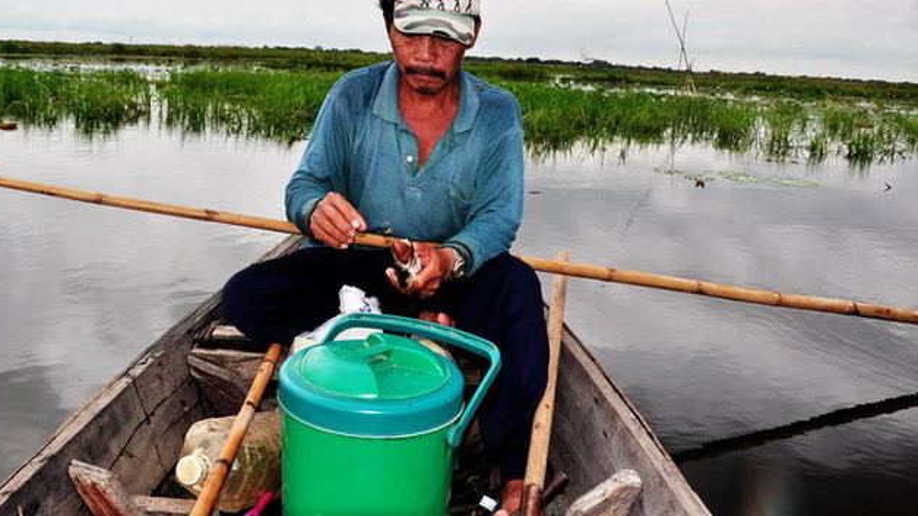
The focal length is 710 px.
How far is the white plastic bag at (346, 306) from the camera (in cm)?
250.6
